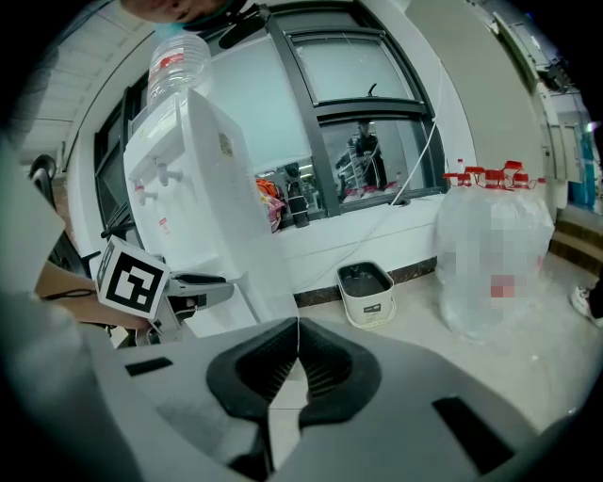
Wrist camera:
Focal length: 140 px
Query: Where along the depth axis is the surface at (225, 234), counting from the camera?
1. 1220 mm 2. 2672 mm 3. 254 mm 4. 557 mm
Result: 3
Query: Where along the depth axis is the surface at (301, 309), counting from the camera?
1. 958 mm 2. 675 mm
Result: 2
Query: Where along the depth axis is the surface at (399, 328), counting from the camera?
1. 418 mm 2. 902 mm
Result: 1
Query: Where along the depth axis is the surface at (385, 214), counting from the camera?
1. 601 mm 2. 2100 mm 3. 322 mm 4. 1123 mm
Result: 1
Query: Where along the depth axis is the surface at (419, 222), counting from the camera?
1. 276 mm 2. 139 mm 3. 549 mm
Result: 3
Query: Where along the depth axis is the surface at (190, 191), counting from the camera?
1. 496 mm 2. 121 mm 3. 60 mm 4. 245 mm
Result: 4
